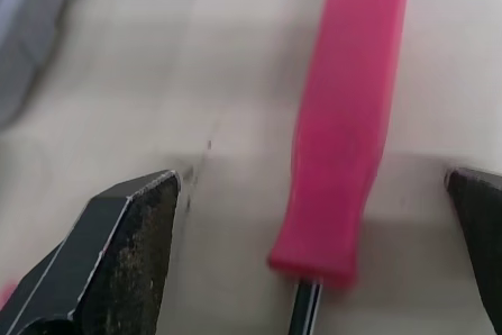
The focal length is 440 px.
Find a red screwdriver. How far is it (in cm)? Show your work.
Location: (340, 130)
Edge pixels: (292, 177), (368, 192)
Size in pixels = √((368 - 292)² + (192 - 177)²) = 77 px
Physical size ≈ 1.6 cm
Distance from the camera = focal length · physical size / size in pixels = 440 · 1.6 / 77 = 9.1 cm
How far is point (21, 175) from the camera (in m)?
0.109
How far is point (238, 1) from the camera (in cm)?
12.8
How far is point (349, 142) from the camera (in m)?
0.093
